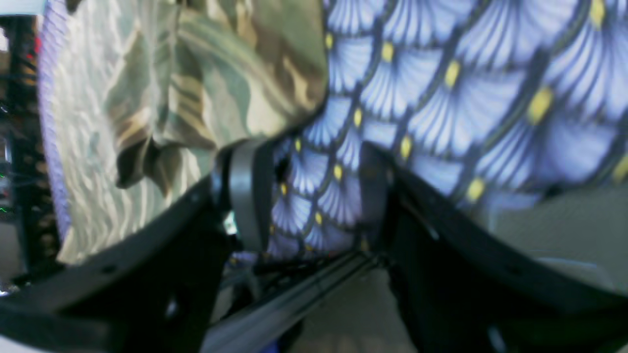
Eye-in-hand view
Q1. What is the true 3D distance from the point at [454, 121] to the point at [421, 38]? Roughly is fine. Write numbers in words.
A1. three centimetres

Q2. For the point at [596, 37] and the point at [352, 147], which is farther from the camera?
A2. the point at [352, 147]

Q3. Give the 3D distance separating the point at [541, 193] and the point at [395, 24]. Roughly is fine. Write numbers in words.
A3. seven centimetres

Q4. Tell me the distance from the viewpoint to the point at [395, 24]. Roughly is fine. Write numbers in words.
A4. ten centimetres

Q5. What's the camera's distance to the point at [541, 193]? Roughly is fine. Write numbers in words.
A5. eight centimetres

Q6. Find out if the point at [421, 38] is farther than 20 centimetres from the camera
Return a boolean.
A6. false

